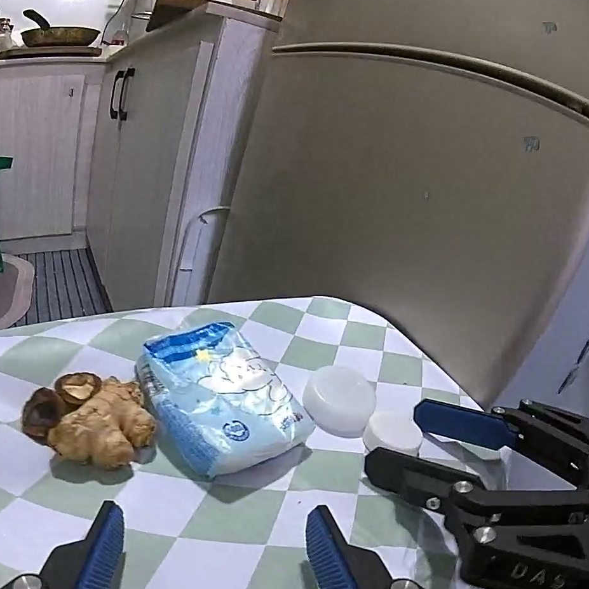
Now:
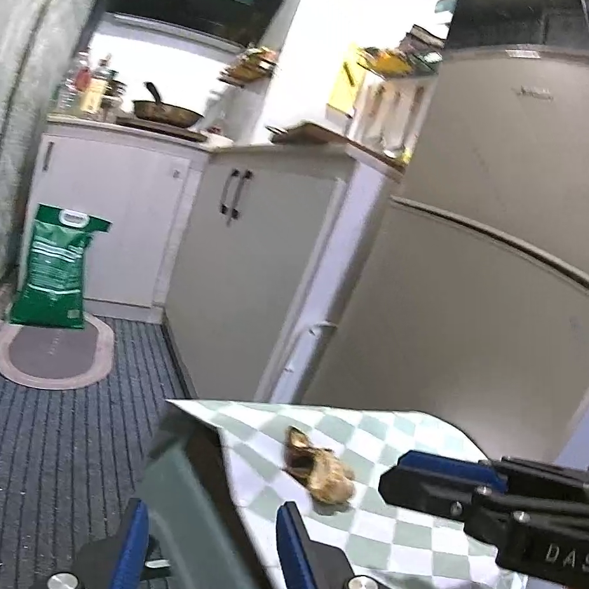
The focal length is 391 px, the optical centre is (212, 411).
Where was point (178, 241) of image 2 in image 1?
[87, 159]
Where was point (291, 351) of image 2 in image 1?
[182, 248]
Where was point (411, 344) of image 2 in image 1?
[310, 210]
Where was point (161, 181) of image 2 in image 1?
[57, 103]
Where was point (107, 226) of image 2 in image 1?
[8, 162]
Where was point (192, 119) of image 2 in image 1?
[88, 35]
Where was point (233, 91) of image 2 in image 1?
[133, 1]
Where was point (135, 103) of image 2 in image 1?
[24, 35]
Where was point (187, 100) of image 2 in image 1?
[81, 19]
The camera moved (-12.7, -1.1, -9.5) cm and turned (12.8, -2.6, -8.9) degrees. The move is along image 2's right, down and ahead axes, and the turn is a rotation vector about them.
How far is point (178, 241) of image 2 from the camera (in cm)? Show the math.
Same point in image 1: (87, 159)
Lens distortion: too large to triangulate
Depth by eye ≈ 134.2 cm
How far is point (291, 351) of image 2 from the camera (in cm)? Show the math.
Same point in image 1: (182, 248)
Lens distortion: too large to triangulate
Depth by eye ≈ 66.8 cm
